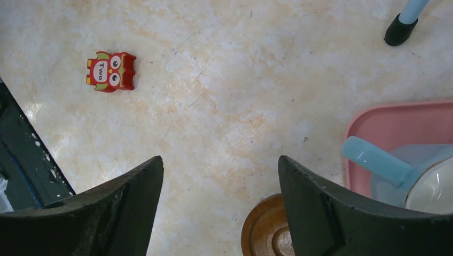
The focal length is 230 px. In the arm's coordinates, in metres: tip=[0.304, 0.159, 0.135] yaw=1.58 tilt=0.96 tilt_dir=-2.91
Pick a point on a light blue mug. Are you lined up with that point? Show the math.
Light blue mug: at (411, 178)
Going straight down, the gripper lands at: (254, 153)
Offset right in the picture ≈ 0.109 m
Offset up in the picture ≈ -0.008 m
Picture right, in the arm's axes = (cos(yaw), sin(yaw)) = (cos(1.58), sin(1.58)) = (-0.009, 1.000)
Picture up, in the arm's axes = (-sin(yaw), cos(yaw)) = (-1.000, -0.009)
Move = offset right × picture right + offset up × picture up = 0.109 × (-0.009, 1.000) + (-0.008) × (-1.000, -0.009) = (0.007, 0.109) m
New position = tip + move = (0.304, 0.159) + (0.007, 0.109) = (0.311, 0.268) m
Length of the move = √(0.007² + 0.109²) = 0.109 m
Lined up (within 0.02 m)? 0.109 ≥ 0.02, so no
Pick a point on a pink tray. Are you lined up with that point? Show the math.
Pink tray: at (395, 125)
Going straight down, the gripper lands at: (254, 153)
Offset right in the picture ≈ 0.139 m
Offset up in the picture ≈ 0.029 m
Picture right, in the arm's axes = (cos(yaw), sin(yaw)) = (cos(1.58), sin(1.58)) = (-0.009, 1.000)
Picture up, in the arm's axes = (-sin(yaw), cos(yaw)) = (-1.000, -0.009)
Move = offset right × picture right + offset up × picture up = 0.139 × (-0.009, 1.000) + 0.029 × (-1.000, -0.009) = (-0.030, 0.139) m
New position = tip + move = (0.304, 0.159) + (-0.030, 0.139) = (0.274, 0.298) m
Length of the move = √((-0.030)² + 0.139²) = 0.142 m
Lined up (within 0.02 m)? 0.142 ≥ 0.02, so no
